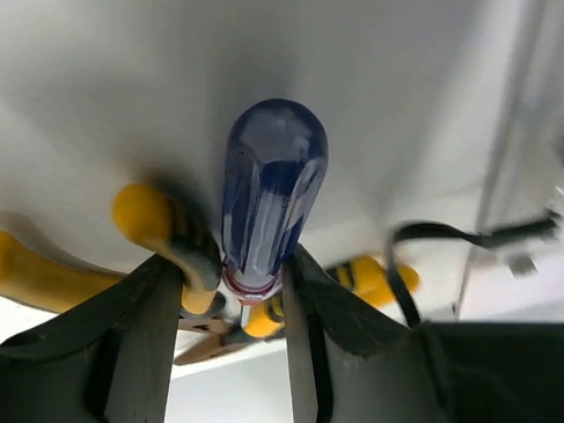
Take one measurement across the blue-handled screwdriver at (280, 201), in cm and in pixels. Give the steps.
Physical span ~ 2.2 cm
Edge pixels: (223, 198), (313, 204)
Span in pixels = sqrt((313 - 223)**2 + (204 - 198)**2) = 90 px
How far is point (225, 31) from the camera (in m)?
0.074
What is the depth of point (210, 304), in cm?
16.5
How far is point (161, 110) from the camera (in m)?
0.088
